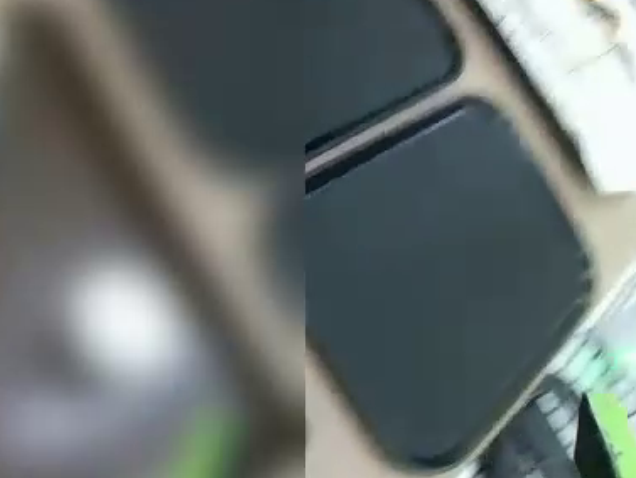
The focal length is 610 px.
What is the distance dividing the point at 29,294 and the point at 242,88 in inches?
8.98

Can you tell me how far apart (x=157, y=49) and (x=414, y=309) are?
0.955 feet

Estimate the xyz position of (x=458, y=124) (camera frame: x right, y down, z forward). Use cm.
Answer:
(13.2, -10.9, 56.4)

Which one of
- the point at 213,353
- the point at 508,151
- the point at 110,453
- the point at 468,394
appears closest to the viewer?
the point at 110,453

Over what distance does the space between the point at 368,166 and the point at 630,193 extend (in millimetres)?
368

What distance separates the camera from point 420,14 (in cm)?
58.5

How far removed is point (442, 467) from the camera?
0.457 metres

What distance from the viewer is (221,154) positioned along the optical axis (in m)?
0.454

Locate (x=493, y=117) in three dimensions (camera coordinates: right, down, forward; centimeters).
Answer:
(17.5, -12.2, 58.8)

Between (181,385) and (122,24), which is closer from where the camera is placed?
(181,385)

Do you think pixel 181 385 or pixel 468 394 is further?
pixel 468 394

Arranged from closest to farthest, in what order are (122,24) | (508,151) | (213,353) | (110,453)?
(110,453)
(213,353)
(122,24)
(508,151)

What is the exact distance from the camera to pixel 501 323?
20.67 inches

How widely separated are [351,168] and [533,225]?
203mm

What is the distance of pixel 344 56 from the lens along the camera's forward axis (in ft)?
1.733

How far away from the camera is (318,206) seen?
0.476 metres

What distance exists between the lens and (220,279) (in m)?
0.429

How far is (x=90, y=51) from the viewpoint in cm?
42.8

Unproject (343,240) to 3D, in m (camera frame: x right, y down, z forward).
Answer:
(0.020, 0.001, 0.478)

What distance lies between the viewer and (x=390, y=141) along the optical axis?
524 millimetres

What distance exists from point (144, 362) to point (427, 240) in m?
0.256

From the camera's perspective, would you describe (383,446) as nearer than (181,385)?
No

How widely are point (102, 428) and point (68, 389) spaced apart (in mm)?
32
